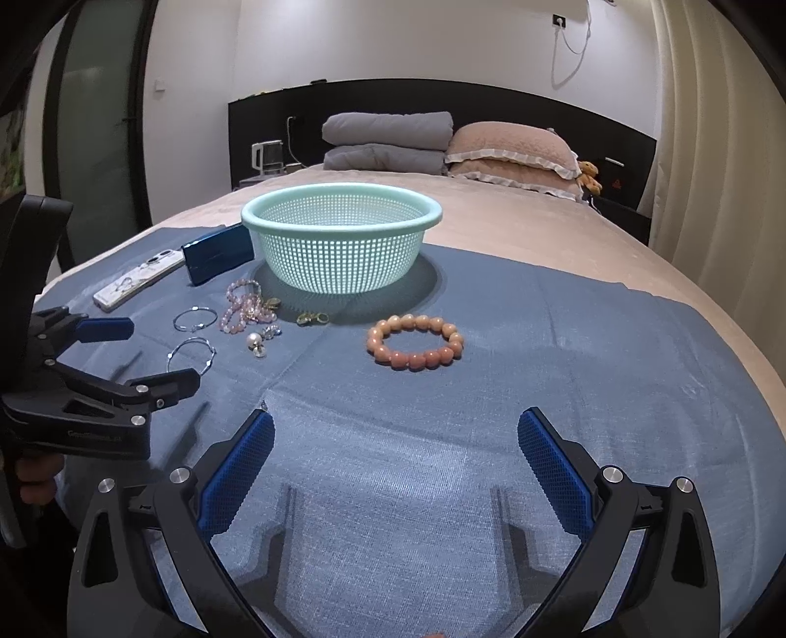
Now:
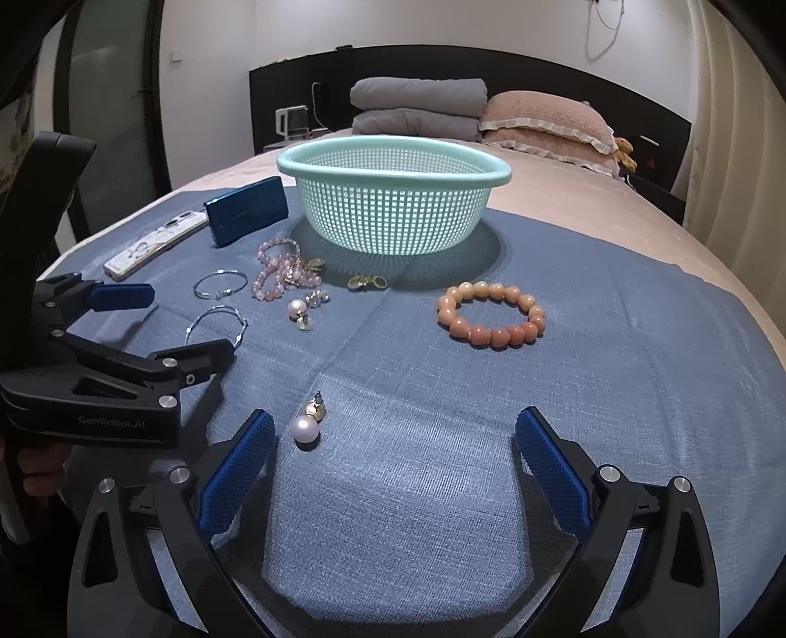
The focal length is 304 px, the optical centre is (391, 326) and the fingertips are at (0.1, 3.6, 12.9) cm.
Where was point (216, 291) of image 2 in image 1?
[191, 325]
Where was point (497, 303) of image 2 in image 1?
[423, 332]
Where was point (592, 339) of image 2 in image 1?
[510, 359]
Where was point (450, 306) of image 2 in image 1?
[376, 337]
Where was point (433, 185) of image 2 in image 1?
[370, 234]
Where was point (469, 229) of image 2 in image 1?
[406, 268]
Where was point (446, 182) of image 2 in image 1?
[381, 231]
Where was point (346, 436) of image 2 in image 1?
[283, 435]
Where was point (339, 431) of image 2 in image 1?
[278, 431]
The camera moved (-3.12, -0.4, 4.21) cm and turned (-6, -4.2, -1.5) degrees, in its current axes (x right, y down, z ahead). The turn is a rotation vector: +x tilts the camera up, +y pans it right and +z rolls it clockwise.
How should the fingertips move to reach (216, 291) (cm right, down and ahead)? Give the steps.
Same point in image 1: (191, 325)
Lens distortion: too large to triangulate
Estimated depth ≈ 20.8 cm
Right of the camera ≈ -13.7 cm
Down from the camera ≈ -2.8 cm
From the fingertips = (right, down, depth) − fingertips = (-13.7, -2.8, 20.8) − (0.1, 3.6, 12.9) = (-13.8, -6.4, 7.9) cm
Is that point where the fingertips would close? no
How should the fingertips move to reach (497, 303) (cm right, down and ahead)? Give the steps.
Same point in image 1: (423, 332)
Lens distortion: too large to triangulate
Estimated depth ≈ 20.4 cm
Right of the camera ≈ 7.5 cm
Down from the camera ≈ -1.6 cm
From the fingertips = (right, down, depth) − fingertips = (7.5, -1.6, 20.4) − (0.1, 3.6, 12.9) = (7.4, -5.2, 7.5) cm
Is that point where the fingertips would close? no
